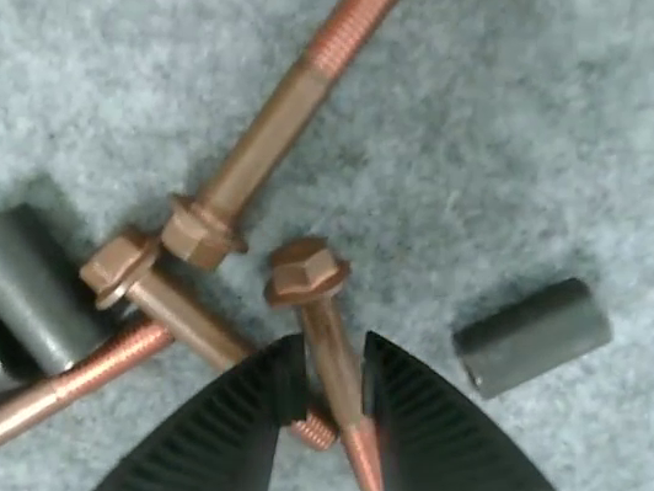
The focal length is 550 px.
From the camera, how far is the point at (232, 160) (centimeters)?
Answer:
Around 11.8 centimeters.
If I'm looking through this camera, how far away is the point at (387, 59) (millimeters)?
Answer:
I'd say 124 millimeters.
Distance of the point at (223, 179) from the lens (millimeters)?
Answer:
That's 118 millimeters.
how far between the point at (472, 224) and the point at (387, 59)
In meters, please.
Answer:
Estimated: 0.044 meters.
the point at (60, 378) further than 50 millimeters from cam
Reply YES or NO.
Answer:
YES
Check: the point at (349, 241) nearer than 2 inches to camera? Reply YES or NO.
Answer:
NO
